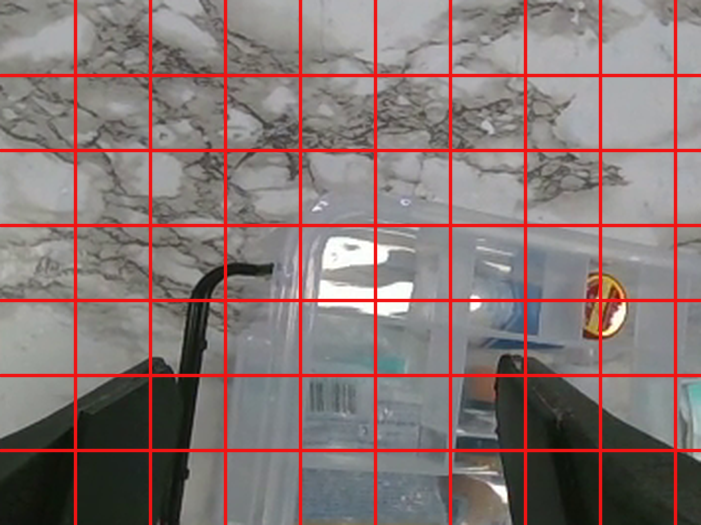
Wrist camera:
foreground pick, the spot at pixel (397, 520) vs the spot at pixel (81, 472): The spot at pixel (81, 472)
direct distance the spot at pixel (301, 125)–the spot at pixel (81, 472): 294 mm
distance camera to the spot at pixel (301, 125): 377 mm
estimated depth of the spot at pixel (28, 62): 341 mm
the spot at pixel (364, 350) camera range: 335 mm
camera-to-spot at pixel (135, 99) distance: 354 mm
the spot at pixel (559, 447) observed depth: 101 mm
